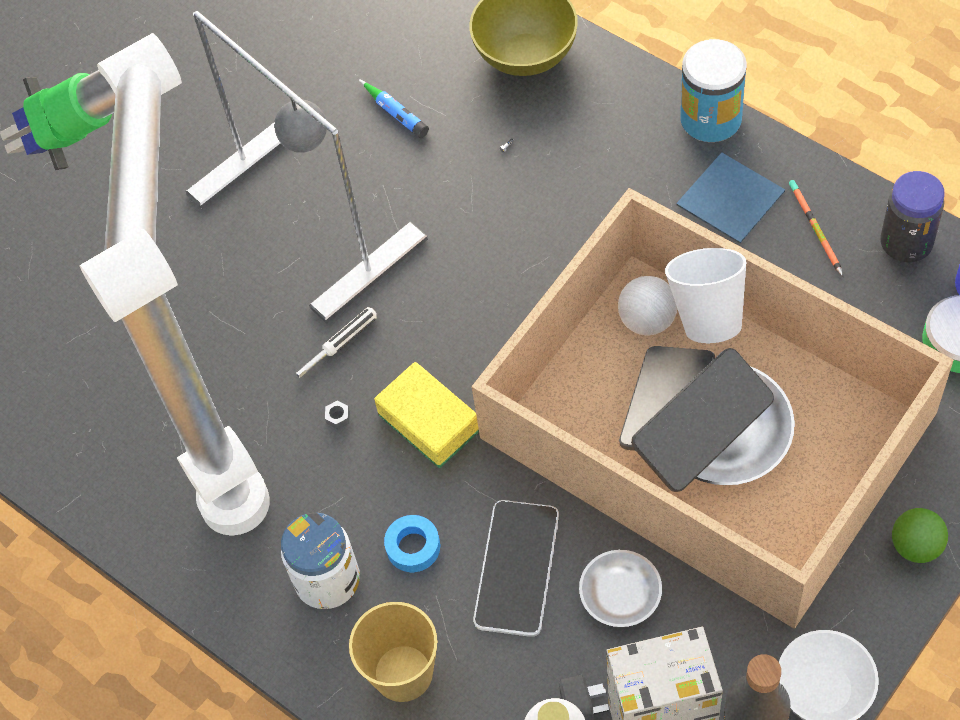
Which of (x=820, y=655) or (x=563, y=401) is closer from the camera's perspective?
(x=820, y=655)

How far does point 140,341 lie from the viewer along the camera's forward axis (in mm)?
1602

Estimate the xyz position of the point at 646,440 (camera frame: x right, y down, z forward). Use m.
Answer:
(0.171, 0.083, 1.833)

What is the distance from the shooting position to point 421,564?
1885mm

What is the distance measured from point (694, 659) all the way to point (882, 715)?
106.5 centimetres

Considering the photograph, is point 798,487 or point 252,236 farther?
point 252,236

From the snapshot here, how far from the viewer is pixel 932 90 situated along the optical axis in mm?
3163

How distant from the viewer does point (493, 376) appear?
187.6cm

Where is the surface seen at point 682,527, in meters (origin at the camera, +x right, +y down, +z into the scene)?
(0.206, 0.170, 1.810)

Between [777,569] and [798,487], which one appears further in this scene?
[798,487]

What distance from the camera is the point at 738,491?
191.3cm

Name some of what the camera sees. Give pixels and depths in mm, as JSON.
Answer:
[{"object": "cup", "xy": [709, 292], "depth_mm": 1868}, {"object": "nut", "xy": [334, 409], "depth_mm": 1996}]

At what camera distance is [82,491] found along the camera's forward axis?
197.6 cm

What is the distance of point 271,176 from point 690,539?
2.335 feet

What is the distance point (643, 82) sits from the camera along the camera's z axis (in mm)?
2195

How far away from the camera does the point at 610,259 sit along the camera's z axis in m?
2.01

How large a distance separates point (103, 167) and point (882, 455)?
1.01m

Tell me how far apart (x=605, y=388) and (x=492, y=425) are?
0.15 meters
